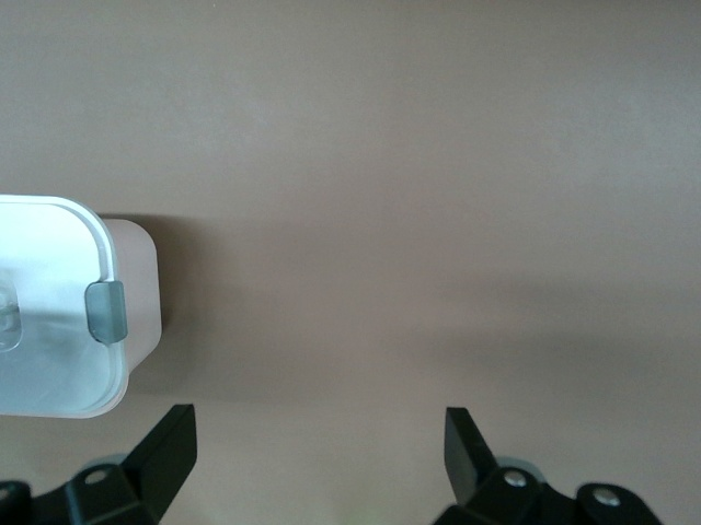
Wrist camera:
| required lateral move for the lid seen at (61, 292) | left |
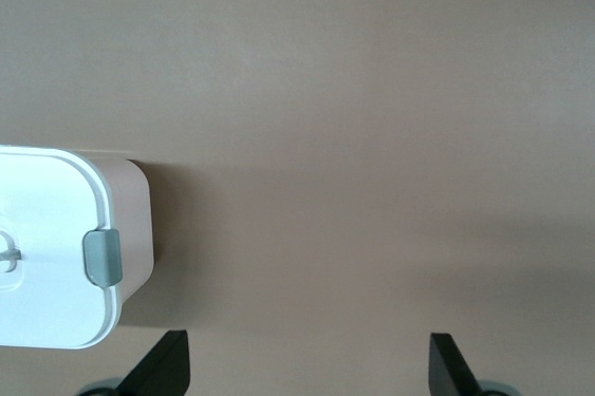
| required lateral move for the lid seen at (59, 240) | left |
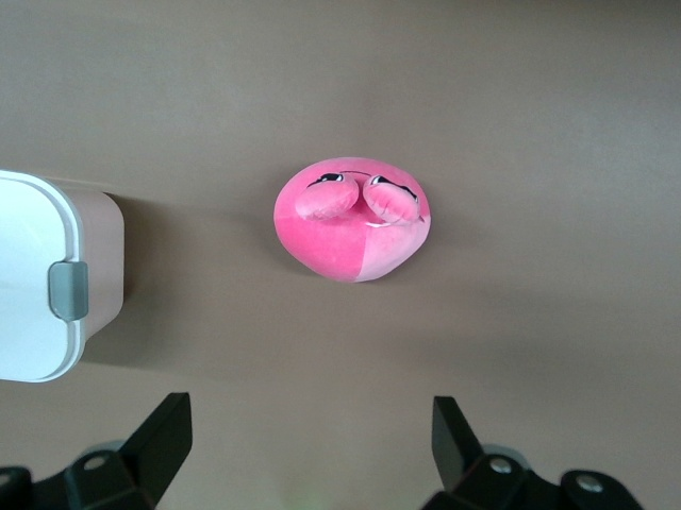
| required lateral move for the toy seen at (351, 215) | right |
